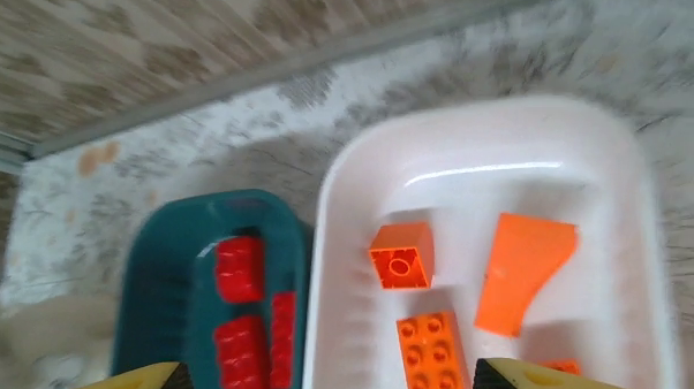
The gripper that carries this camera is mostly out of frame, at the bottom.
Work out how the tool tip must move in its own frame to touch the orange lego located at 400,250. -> Right 0.043m / down 0.065m / forward 0.165m.
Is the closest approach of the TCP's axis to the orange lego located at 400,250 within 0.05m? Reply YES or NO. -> NO.
